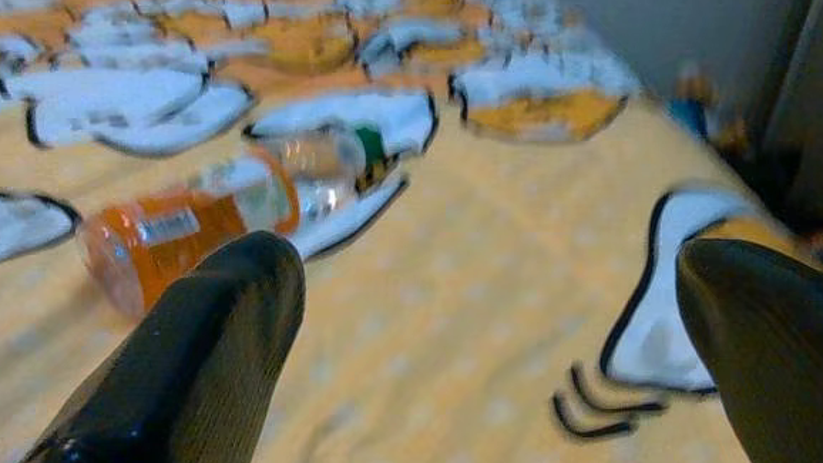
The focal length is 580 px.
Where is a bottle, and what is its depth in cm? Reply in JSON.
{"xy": [140, 244], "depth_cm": 25.1}
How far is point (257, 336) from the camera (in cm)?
8.1
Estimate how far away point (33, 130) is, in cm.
41.3
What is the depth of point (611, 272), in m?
0.287
